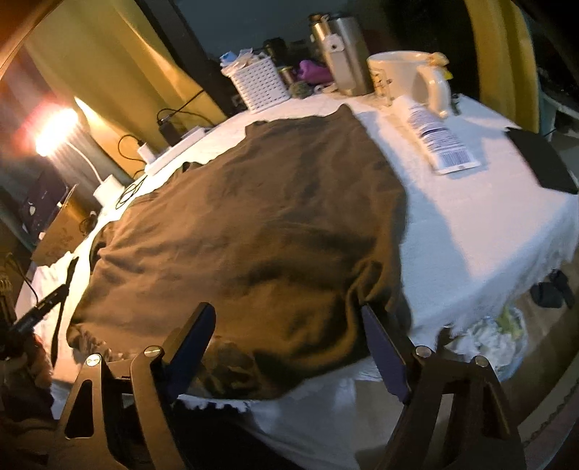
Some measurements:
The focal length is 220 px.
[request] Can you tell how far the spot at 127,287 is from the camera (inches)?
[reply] About 9.0 in
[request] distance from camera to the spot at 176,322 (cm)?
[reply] About 17.0 cm
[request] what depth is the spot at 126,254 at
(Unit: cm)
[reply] About 25.7 cm
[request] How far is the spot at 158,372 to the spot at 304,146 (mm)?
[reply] About 253 mm
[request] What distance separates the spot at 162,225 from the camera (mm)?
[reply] About 260 mm
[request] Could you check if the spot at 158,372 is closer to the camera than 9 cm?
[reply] Yes
